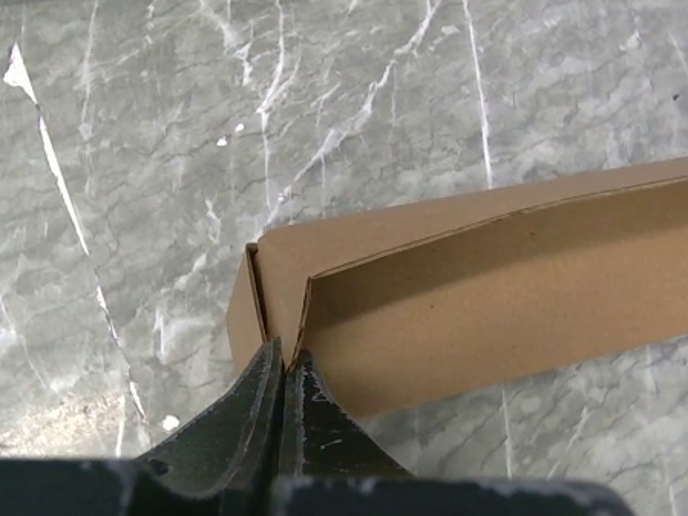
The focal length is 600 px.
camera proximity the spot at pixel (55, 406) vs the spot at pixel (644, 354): The spot at pixel (55, 406).
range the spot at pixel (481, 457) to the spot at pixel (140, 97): 21.2 cm.
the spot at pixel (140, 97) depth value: 26.1 cm.
